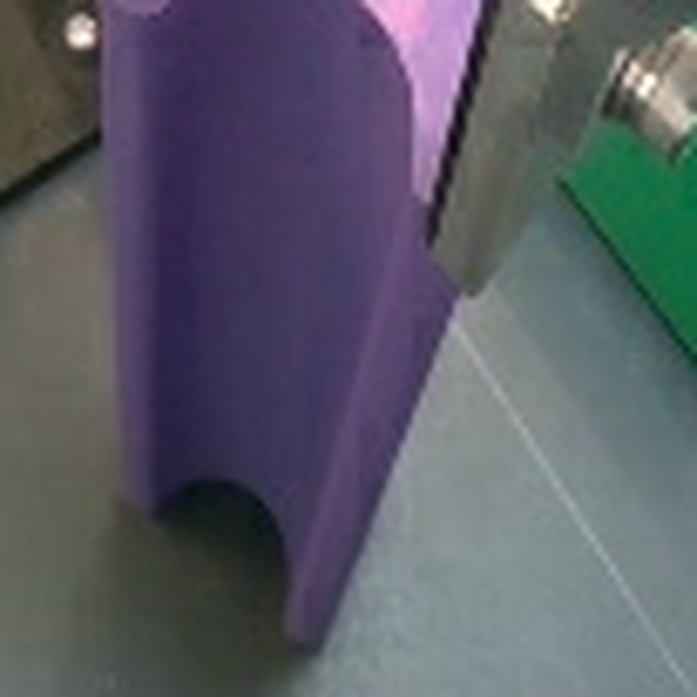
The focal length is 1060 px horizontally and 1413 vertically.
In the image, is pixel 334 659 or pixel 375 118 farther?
pixel 334 659

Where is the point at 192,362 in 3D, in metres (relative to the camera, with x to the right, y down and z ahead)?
(-0.033, 0.002, 0.224)

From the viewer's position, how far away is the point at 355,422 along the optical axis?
0.597ft

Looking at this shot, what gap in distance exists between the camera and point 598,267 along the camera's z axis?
31.9cm

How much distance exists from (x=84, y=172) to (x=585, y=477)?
0.15m

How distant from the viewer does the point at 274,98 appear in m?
0.17

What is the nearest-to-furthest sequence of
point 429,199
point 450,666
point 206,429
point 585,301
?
point 429,199 → point 206,429 → point 450,666 → point 585,301

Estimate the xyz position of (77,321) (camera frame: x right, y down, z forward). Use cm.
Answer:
(-7.5, -0.5, 28.6)

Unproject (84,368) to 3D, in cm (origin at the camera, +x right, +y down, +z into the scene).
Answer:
(-7.1, 0.4, 28.2)

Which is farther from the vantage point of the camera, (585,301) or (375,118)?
(585,301)

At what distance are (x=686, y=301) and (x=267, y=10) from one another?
0.18 meters

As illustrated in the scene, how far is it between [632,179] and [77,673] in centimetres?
17.6

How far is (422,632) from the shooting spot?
10.78 inches

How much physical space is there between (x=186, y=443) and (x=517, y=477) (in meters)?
0.09

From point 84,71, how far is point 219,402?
0.11 metres

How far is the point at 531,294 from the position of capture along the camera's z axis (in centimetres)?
31.3

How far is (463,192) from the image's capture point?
133 millimetres

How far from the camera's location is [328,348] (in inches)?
7.98

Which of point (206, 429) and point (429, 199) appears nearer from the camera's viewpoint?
point (429, 199)

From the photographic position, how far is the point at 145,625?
262mm

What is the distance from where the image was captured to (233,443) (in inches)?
9.98

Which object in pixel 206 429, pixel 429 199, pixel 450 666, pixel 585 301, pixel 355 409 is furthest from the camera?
pixel 585 301

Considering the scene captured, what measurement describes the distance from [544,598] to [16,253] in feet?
0.51
